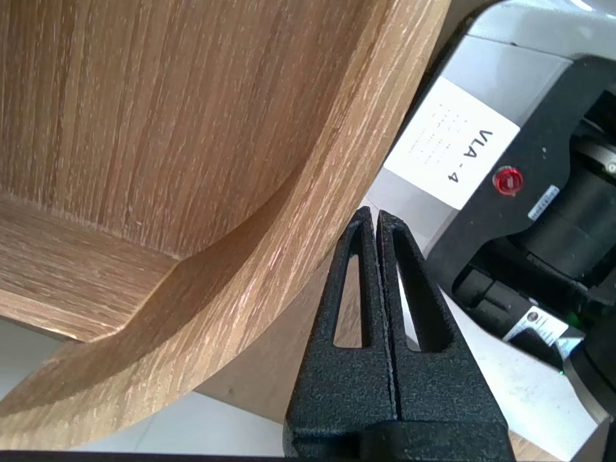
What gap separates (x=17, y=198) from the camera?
0.766ft

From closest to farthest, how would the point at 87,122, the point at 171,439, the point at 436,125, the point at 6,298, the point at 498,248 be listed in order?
the point at 6,298
the point at 87,122
the point at 436,125
the point at 498,248
the point at 171,439

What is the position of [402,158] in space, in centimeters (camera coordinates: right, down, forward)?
(9.7, -7.4, 42.5)

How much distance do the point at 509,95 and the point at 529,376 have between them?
13.38 inches

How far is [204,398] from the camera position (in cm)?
93.3

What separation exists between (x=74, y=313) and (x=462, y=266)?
397 millimetres

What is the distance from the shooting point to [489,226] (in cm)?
44.2

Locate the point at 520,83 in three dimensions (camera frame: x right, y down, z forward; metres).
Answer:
(0.201, -0.140, 0.383)

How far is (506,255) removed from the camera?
1.675 feet

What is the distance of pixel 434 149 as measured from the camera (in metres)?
0.416

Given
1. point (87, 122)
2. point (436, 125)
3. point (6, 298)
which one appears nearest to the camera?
point (6, 298)

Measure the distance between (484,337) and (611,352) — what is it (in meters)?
0.229

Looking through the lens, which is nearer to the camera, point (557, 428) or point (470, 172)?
point (470, 172)

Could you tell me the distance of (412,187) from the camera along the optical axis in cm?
43.5

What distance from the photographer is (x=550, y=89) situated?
38.2 centimetres

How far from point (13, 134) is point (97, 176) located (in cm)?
4.5

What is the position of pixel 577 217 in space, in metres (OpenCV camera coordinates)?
(0.316, -0.016, 0.465)

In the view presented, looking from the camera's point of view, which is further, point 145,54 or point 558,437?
point 558,437

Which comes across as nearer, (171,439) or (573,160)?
(573,160)

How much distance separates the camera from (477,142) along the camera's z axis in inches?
16.03

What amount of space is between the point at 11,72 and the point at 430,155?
0.338 metres

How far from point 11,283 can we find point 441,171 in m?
0.366

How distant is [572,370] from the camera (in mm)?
290
